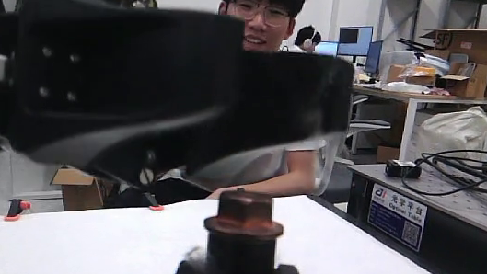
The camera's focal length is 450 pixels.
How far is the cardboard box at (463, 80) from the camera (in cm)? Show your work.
Physical size ≈ 19.9 cm
Endpoints: (463, 96), (465, 64)
Apparent size = √((465 − 463)² + (96 − 64)²) = 32 px
Depth = focal length × physical size ÷ apparent size = 450 × 19.9 ÷ 32 = 279.8 cm
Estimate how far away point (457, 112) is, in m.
2.631
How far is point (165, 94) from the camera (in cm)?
10.2
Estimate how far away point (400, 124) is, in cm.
306.1
